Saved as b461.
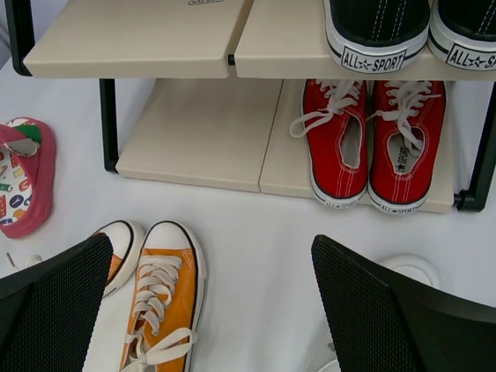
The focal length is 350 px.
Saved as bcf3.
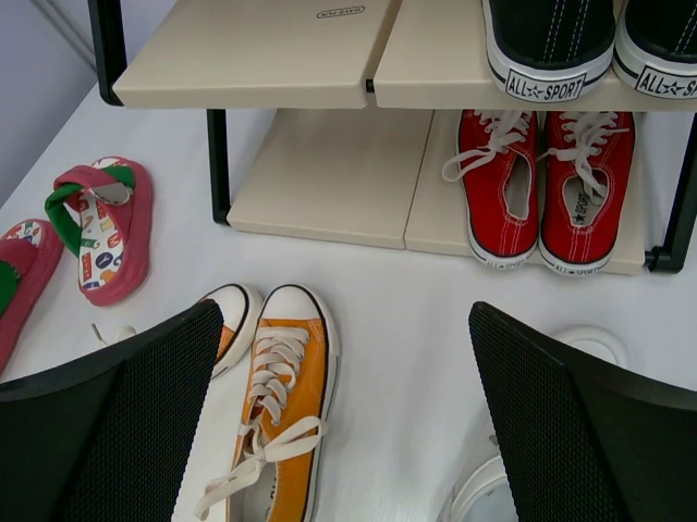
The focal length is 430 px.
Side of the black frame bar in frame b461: right.
